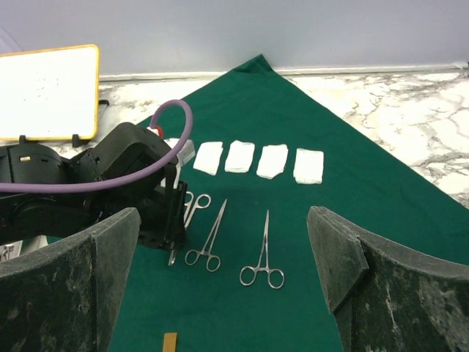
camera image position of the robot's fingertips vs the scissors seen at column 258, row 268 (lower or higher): Higher.
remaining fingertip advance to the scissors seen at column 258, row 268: 9.0 cm.
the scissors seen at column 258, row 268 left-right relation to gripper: Right.
